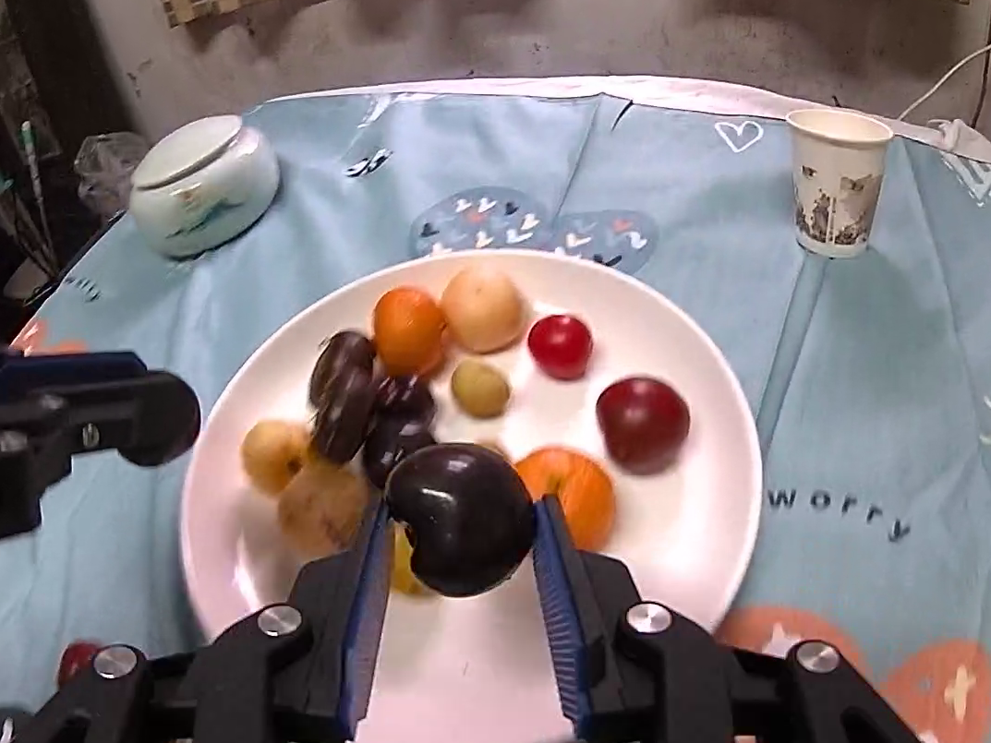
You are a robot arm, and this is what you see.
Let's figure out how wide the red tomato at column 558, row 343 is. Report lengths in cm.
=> 3.2 centimetres
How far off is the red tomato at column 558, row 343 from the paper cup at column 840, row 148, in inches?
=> 8.0 inches
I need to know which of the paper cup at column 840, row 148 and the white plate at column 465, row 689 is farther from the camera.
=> the paper cup
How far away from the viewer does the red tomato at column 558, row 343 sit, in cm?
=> 26.3 centimetres
